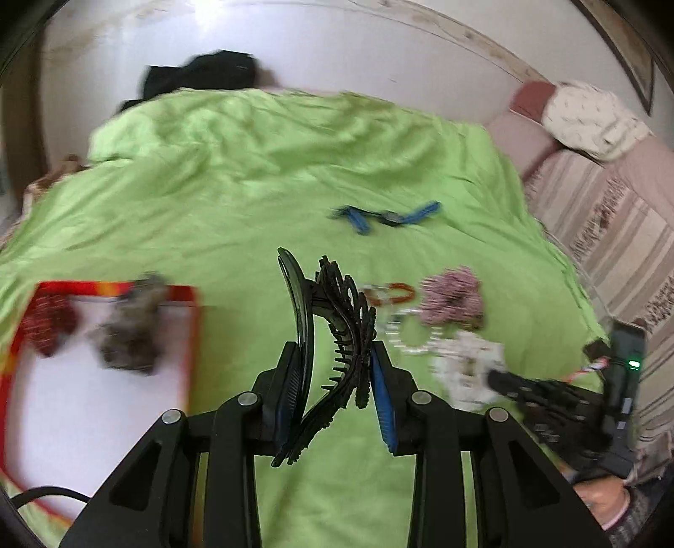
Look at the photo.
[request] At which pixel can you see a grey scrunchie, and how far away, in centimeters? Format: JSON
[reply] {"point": [131, 333], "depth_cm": 15}
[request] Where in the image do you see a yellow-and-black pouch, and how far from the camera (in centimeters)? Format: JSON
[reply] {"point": null, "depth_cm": null}
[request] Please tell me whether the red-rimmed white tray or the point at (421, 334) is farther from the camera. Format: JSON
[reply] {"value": "point at (421, 334)"}
